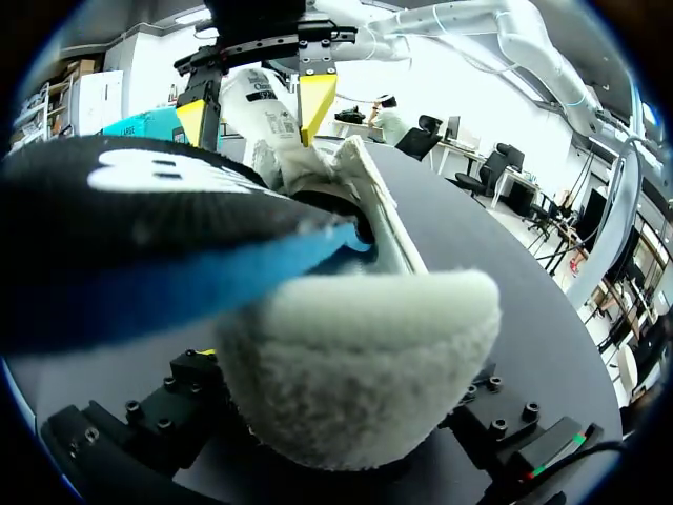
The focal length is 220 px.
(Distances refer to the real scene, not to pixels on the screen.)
The direct distance between the spot at column 406, row 148 and the spot at column 388, row 106 works out to 0.63 m.
The range from the camera to the spot at column 460, row 169 is 3.03 m.
As far as I can tell, the spot at column 361, row 80 is 2.26 m from the camera.
The z-distance from the camera to the spot at column 446, row 188 is 0.47 m.
The spot at column 388, row 106 appears at a camera distance of 1.98 m.
The vector from the spot at column 446, row 188 to the spot at column 500, row 303 has a length of 0.38 m.
Depth comparison of the spot at column 406, row 148 and the spot at column 411, row 394: the farther is the spot at column 406, row 148.
